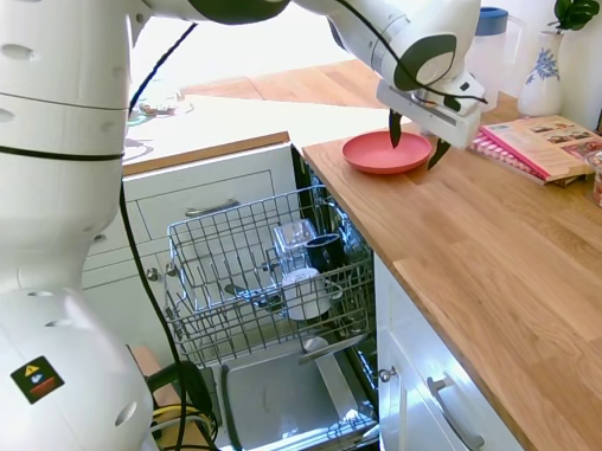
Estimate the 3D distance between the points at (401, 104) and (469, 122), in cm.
14.0
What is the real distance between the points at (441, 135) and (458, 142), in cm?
3.4
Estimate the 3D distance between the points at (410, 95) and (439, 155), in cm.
12.4
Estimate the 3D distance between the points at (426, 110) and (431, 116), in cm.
1.5
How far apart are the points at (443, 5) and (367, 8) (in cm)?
10.6
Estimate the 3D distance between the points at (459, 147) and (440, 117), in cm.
6.1
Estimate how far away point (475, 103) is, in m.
0.739
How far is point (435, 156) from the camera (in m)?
0.863
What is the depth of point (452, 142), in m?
0.803
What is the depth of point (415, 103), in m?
0.810
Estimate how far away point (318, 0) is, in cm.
45.4
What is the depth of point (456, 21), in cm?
63.9
